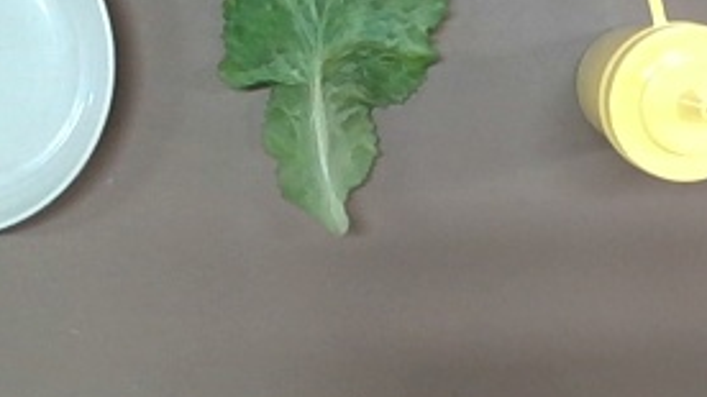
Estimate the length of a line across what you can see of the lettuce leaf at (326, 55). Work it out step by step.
Real size ≈ 11.3 cm
Opposite edges: (223, 1), (407, 98)
Apparent size = √((407 − 223)² + (98 − 1)²) = 208 px
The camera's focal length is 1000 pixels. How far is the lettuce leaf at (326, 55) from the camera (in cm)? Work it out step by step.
Distance from the camera = focal length × real size ÷ apparent size = 1000 × 11.3 ÷ 208 = 54.3 cm
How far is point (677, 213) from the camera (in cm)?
55.7
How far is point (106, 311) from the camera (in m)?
0.568
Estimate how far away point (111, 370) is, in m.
0.574
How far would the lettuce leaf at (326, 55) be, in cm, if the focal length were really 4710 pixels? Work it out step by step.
Distance from the camera = focal length × real size ÷ apparent size = 4710 × 11.3 ÷ 208 = 255.9 cm
